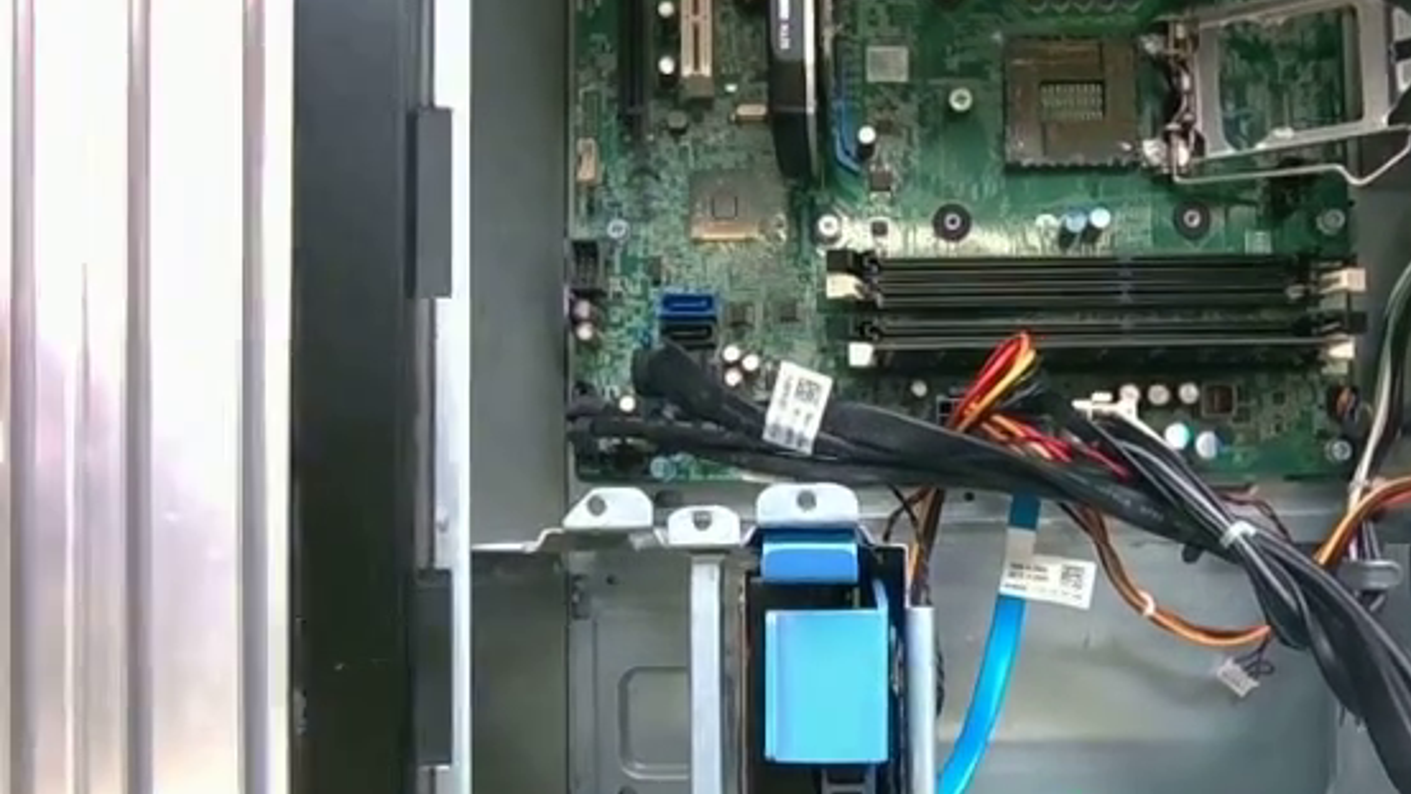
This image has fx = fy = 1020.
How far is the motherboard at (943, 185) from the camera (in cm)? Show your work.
Actual size ≈ 24.1 cm
Edges: (572, 185), (1345, 185)
Size in the image = 1345 − 572 = 773 px
Depth = focal length × actual size / size in the image = 1020 × 24.1 / 773 = 31.8 cm
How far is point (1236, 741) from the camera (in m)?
0.327
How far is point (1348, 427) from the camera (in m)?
0.305
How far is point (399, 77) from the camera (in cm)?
16.0
